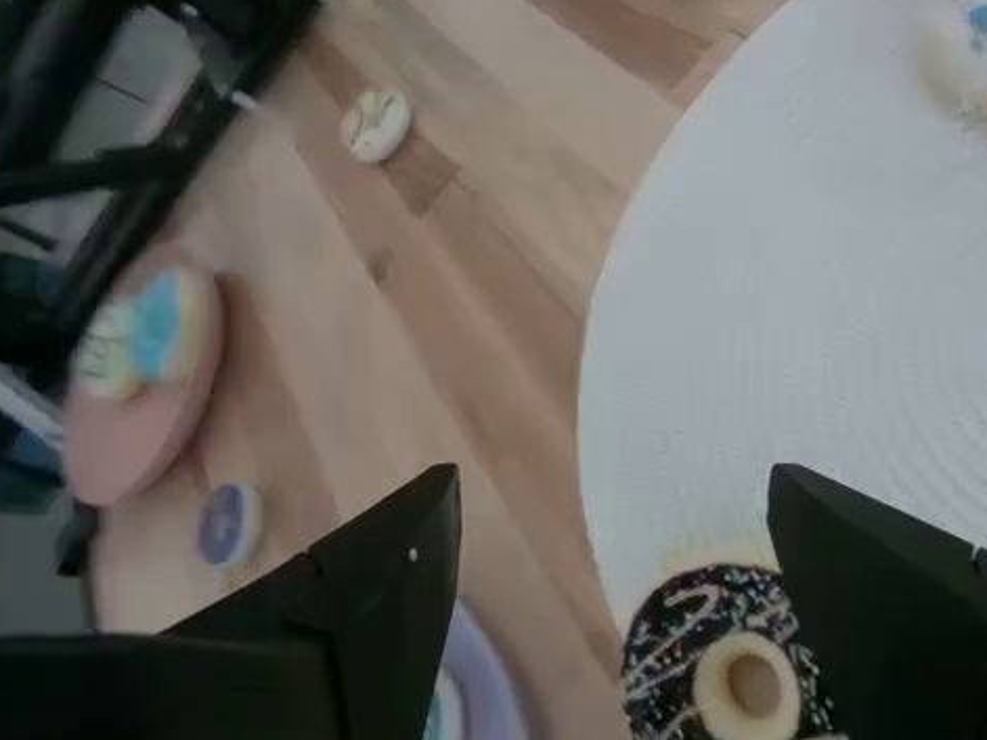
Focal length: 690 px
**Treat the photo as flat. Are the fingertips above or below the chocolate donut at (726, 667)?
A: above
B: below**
A

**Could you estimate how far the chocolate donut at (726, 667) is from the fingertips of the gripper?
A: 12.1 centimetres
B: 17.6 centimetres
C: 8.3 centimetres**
A

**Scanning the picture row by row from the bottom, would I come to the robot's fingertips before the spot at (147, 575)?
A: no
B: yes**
A

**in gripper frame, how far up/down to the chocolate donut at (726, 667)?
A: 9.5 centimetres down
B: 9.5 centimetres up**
A

